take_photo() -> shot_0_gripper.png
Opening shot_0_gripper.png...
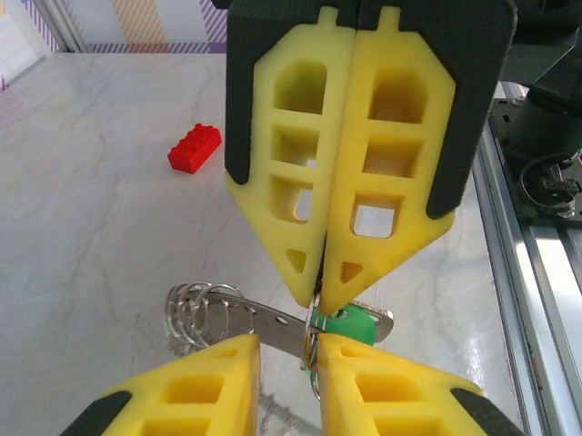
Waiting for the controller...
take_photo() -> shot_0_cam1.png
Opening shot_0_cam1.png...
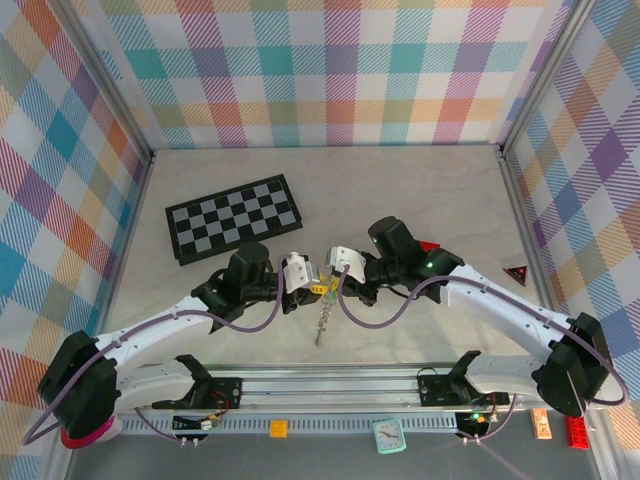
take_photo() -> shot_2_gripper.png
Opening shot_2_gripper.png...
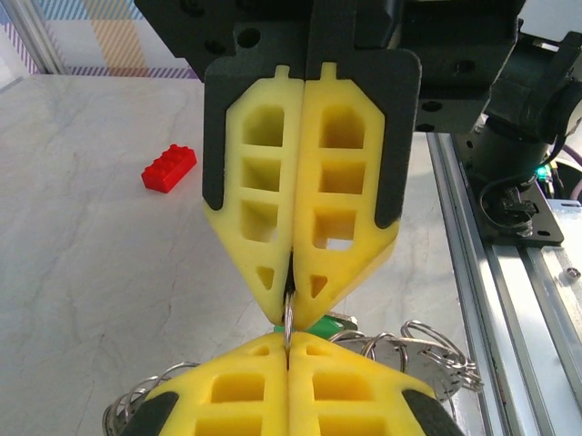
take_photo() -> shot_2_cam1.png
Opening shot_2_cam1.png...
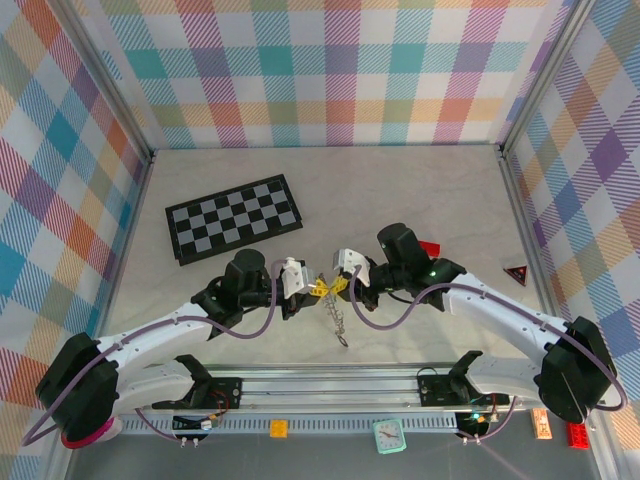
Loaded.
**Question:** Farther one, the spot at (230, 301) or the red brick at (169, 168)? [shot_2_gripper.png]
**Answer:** the red brick at (169, 168)

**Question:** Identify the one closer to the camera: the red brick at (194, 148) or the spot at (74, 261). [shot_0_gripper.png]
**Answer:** the spot at (74, 261)

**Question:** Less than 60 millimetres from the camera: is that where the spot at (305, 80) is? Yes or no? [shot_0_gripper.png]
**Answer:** no

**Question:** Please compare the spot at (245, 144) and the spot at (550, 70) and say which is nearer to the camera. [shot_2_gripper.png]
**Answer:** the spot at (245, 144)

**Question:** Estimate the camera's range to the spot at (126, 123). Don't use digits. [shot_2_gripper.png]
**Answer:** five hundred twenty-four millimetres

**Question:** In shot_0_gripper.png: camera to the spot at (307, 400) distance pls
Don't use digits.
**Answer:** two hundred thirty-eight millimetres

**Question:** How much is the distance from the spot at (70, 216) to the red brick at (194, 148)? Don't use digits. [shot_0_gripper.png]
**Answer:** one hundred forty-nine millimetres

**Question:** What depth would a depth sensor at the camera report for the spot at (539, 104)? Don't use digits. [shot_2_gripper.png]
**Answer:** two hundred eighty-eight millimetres

